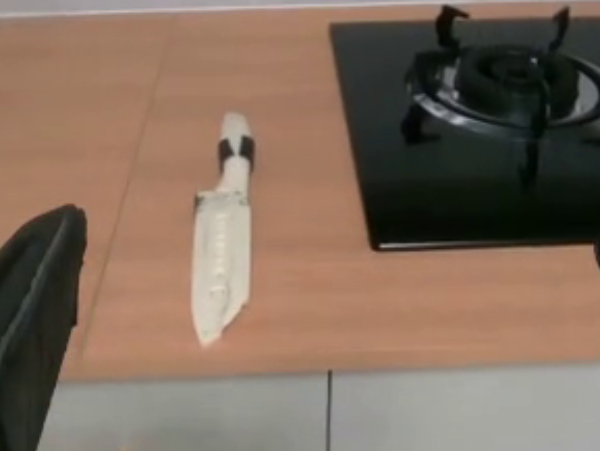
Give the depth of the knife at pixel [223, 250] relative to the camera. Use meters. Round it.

0.48 m, roughly.

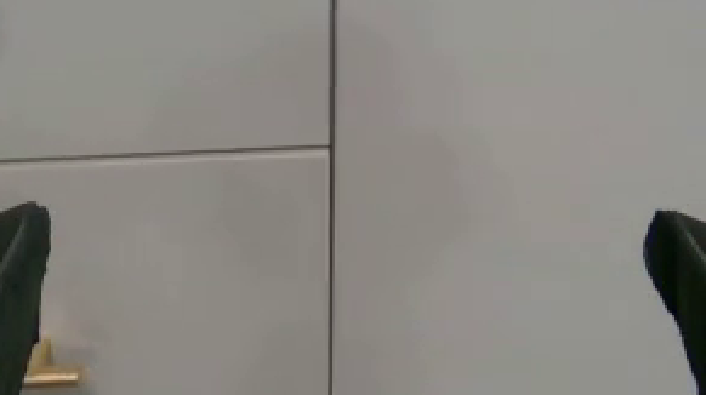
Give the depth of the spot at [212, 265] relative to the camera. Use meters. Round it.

0.38 m, roughly.

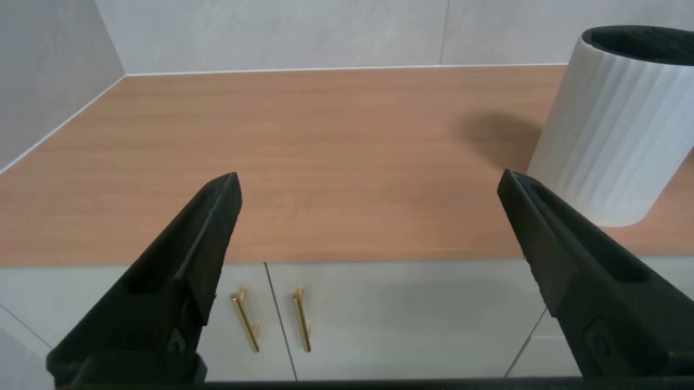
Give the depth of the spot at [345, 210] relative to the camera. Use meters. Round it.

0.47 m, roughly.

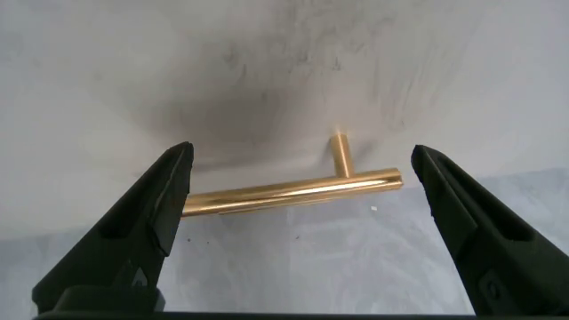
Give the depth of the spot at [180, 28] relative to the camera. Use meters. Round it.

0.13 m, roughly.

